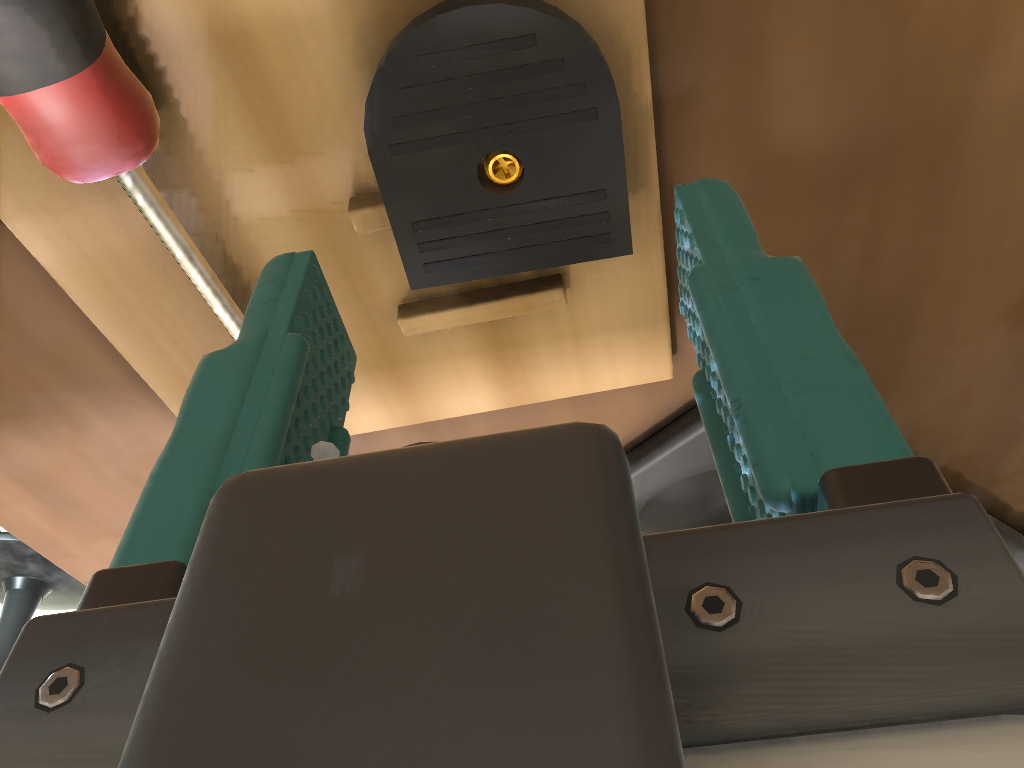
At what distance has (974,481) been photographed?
1.144 feet

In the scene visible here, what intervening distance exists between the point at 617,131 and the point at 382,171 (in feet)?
0.180

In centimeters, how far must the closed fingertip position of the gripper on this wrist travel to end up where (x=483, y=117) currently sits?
4.2

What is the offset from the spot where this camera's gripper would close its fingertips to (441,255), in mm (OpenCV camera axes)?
(-16, -11, 41)

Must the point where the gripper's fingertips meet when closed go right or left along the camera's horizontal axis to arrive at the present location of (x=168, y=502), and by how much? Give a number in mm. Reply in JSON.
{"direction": "left", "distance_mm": 44}

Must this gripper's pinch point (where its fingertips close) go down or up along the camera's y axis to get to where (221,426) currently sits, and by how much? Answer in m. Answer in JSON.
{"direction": "down", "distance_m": 0.028}

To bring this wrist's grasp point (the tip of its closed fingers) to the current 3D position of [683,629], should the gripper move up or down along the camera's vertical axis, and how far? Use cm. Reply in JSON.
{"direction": "down", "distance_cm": 4.2}

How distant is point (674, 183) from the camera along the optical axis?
217 millimetres

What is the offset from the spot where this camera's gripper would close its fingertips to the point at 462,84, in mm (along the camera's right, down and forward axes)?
(-9, -43, 13)

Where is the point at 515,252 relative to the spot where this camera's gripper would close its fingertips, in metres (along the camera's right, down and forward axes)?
(0.003, -0.012, 0.040)

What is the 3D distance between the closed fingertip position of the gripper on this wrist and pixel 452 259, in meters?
0.045

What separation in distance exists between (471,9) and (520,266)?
6.2 cm

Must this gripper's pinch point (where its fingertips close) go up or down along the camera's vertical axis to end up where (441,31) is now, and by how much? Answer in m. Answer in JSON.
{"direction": "up", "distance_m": 0.052}

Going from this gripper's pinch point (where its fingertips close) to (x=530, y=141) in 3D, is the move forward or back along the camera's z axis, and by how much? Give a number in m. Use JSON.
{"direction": "forward", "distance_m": 0.022}

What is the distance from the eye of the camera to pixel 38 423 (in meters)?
0.281

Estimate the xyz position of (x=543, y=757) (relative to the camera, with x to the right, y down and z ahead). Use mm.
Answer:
(2, 19, 39)

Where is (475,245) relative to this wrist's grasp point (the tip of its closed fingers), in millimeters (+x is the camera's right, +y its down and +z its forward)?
(-7, -13, 39)

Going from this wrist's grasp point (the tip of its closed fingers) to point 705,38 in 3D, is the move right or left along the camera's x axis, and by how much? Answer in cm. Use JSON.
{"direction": "right", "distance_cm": 4.8}

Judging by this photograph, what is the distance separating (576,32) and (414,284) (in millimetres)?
73

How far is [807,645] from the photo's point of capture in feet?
0.208
